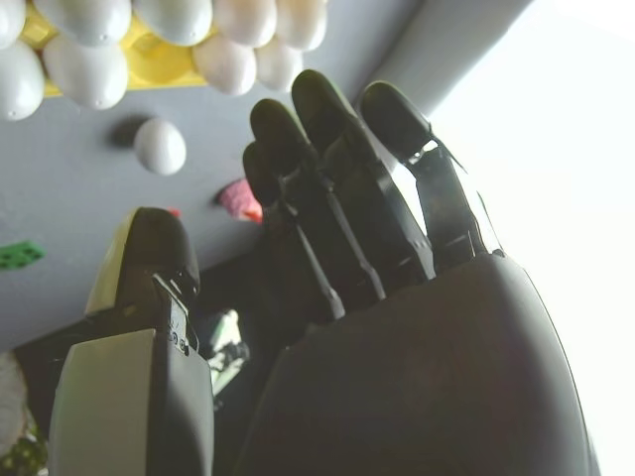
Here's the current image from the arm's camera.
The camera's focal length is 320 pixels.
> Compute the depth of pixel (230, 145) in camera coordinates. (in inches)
I'd say 14.7 inches.
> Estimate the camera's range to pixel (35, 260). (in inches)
Pixel (35, 260) sits about 13.8 inches away.
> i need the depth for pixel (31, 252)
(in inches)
Around 13.2 inches.
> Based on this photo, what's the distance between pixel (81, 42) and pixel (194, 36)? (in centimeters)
Roughly 5.1 centimeters in a straight line.
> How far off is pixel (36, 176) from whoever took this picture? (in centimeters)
It's about 25.8 centimeters away.
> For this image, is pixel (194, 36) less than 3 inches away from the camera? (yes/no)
no
